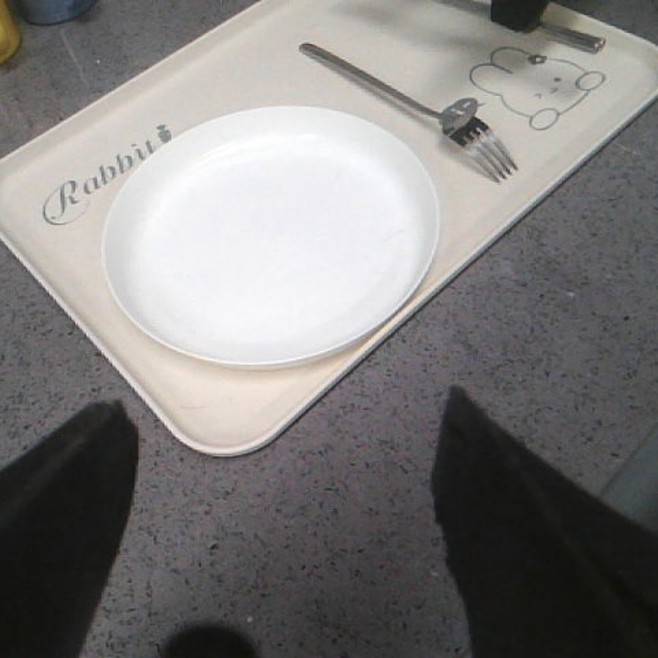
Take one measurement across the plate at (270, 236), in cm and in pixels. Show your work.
Actual size ≈ 18.1 cm
Opposite edges: (104, 237), (437, 237)
Size in the image = 437 − 104 = 333 px
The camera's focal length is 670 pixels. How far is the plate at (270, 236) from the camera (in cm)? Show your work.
Depth = focal length × actual size ÷ size in the image = 670 × 18.1 ÷ 333 = 36.4 cm
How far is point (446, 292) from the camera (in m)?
0.35
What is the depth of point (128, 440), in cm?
11.3
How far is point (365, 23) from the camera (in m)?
0.49
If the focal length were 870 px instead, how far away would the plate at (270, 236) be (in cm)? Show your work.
Depth = focal length × actual size ÷ size in the image = 870 × 18.1 ÷ 333 = 47.3 cm
